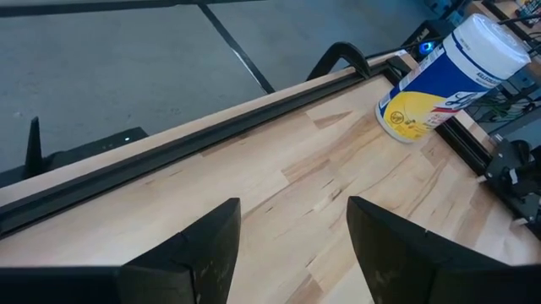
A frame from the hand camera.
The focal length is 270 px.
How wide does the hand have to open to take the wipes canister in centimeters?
10.4

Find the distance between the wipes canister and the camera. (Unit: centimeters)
38.3

